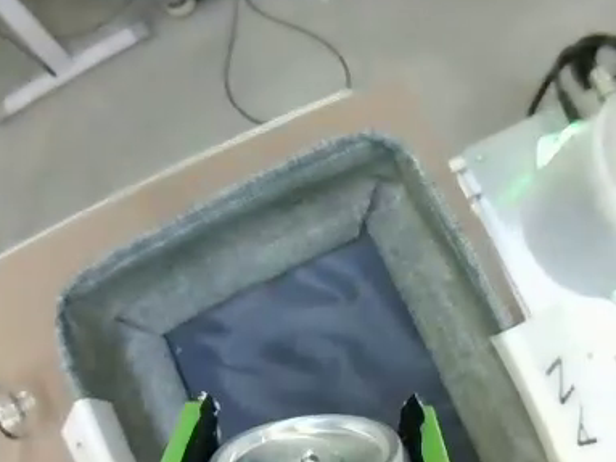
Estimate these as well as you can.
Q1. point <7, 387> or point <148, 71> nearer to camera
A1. Point <7, 387>.

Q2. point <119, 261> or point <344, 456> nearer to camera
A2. Point <344, 456>.

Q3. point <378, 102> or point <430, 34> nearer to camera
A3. Point <378, 102>.

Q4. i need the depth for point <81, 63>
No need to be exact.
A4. 142 centimeters.

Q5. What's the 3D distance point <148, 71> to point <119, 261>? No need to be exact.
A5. 122 centimeters.

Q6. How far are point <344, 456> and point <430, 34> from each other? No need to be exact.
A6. 137 centimeters.

